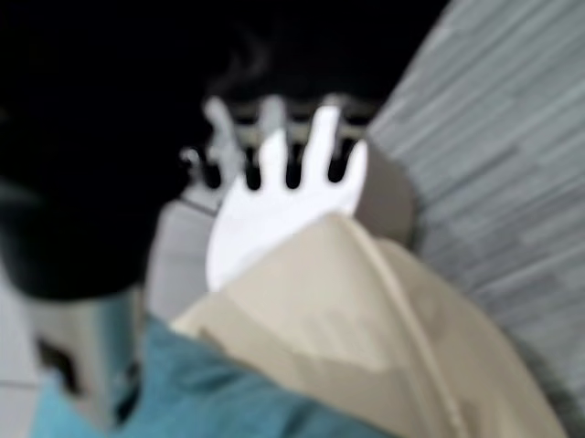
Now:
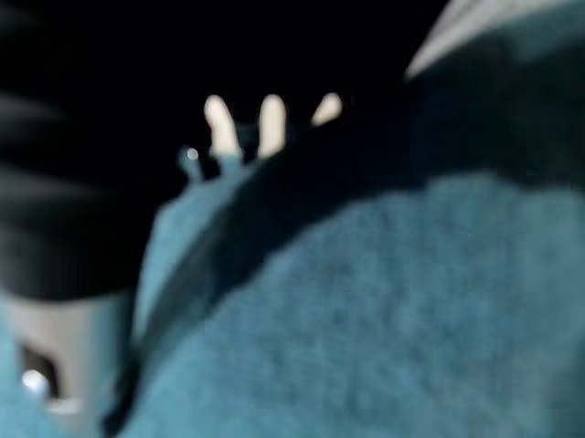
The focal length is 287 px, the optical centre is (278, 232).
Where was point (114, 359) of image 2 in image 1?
on the gripper
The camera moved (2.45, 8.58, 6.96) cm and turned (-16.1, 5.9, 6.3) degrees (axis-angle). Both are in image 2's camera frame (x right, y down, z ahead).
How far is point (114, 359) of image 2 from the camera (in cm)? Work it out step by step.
Same point in image 1: it moves with the camera, so can't triangulate
Depth by eye: about 6.1 cm
